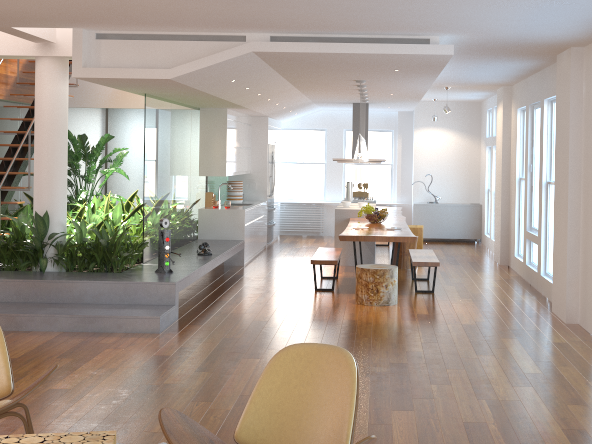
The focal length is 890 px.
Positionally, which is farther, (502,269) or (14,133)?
(502,269)

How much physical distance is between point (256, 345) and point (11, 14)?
3.37 metres

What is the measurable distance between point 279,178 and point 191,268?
25.2ft

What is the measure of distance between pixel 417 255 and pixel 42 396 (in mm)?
5920

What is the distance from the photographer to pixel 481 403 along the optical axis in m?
5.80

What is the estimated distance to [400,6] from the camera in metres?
6.37

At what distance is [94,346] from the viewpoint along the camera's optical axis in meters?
7.55

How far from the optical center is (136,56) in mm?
8150

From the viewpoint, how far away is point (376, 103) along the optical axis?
15098 mm

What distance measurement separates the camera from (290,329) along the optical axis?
8269 millimetres

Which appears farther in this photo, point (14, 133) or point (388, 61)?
point (14, 133)

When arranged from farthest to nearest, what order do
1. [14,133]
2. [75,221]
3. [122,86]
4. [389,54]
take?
[14,133], [75,221], [122,86], [389,54]

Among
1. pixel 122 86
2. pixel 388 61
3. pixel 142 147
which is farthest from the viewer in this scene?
pixel 142 147

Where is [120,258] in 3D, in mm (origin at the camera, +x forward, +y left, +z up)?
(9247, 1773, -363)

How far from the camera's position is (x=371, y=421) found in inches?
214

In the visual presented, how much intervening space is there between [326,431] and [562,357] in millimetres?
3817

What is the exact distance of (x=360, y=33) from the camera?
7.85 m

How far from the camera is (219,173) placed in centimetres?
1291

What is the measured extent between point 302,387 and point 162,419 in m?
0.65

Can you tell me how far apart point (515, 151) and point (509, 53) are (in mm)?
3813

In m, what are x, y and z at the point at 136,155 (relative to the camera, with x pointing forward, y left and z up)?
(13.68, 2.41, 1.02)

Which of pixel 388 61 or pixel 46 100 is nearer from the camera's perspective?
pixel 388 61

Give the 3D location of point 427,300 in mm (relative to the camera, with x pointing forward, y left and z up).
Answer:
(9946, -1479, -881)
